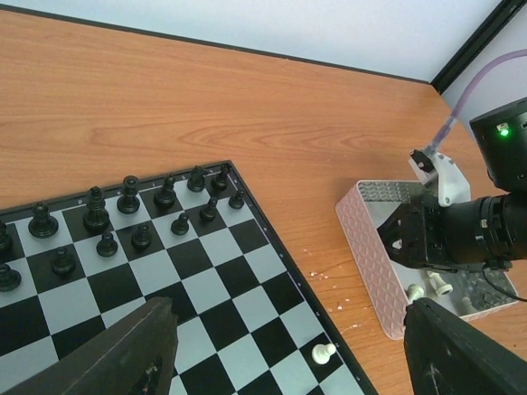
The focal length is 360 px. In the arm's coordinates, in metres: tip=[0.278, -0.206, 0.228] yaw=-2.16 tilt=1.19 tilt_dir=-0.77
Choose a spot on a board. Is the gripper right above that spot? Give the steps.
Board: at (251, 320)
Going straight down, the gripper lands: below the picture
Error right in the picture ≈ 0.052 m
Error up in the picture ≈ 0.077 m
Picture right, in the arm's axes = (cos(yaw), sin(yaw)) = (cos(-2.16), sin(-2.16)) = (-0.556, -0.831)
Picture up, in the arm's axes = (-sin(yaw), cos(yaw)) = (0.831, -0.556)
Move = error right * picture right + error up * picture up = 0.052 * (-0.556, -0.831) + 0.077 * (0.831, -0.556) = (0.035, -0.086) m
Target = tip + move = (0.278, -0.206) + (0.035, -0.086) = (0.313, -0.292) m
Length of the move = sqrt(0.035^2 + (-0.086)^2) = 0.093 m
Lined up (within 0.02 m)? 0.093 >= 0.02, so no
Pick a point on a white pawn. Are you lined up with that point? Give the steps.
White pawn: at (322, 352)
Going straight down, the gripper lands: below the picture
Error right in the picture ≈ 0.114 m
Error up in the picture ≈ 0.057 m
Picture right, in the arm's axes = (cos(yaw), sin(yaw)) = (cos(-2.16), sin(-2.16)) = (-0.556, -0.831)
Picture up, in the arm's axes = (-sin(yaw), cos(yaw)) = (0.831, -0.556)
Move = error right * picture right + error up * picture up = 0.114 * (-0.556, -0.831) + 0.057 * (0.831, -0.556) = (-0.016, -0.126) m
Target = tip + move = (0.278, -0.206) + (-0.016, -0.126) = (0.262, -0.332) m
Length of the move = sqrt((-0.016)^2 + (-0.126)^2) = 0.127 m
Lined up (within 0.02 m)? 0.127 >= 0.02, so no
